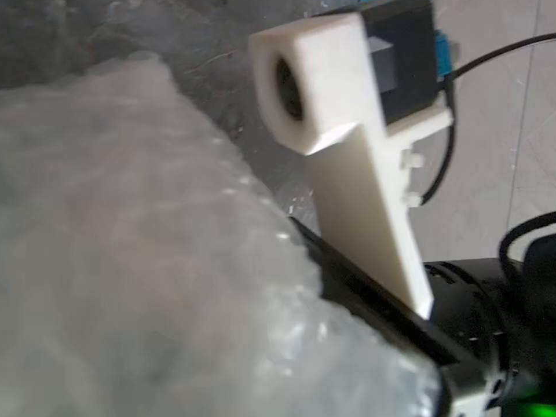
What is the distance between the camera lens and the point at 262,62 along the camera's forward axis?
0.313 ft

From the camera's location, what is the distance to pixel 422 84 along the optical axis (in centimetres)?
9.8

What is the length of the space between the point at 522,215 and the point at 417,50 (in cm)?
76.6

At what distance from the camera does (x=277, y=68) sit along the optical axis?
0.091 meters

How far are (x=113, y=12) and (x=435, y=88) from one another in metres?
0.100

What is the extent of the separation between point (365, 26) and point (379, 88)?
0.014m

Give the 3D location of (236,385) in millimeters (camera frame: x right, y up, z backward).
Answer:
(-7, -26, -64)

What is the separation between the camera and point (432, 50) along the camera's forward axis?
0.098 meters

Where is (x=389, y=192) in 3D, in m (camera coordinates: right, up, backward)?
(0.028, 0.004, -0.099)

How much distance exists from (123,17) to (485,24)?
76.0 cm

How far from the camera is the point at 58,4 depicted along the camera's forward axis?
0.102 meters

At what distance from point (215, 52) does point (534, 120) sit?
72.1 centimetres

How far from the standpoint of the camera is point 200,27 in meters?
0.156

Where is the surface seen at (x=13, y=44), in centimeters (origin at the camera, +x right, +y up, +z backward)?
(-6.8, 4.0, -9.4)

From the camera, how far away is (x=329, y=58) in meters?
0.085

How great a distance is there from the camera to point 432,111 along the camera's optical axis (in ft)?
0.335

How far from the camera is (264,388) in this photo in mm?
67
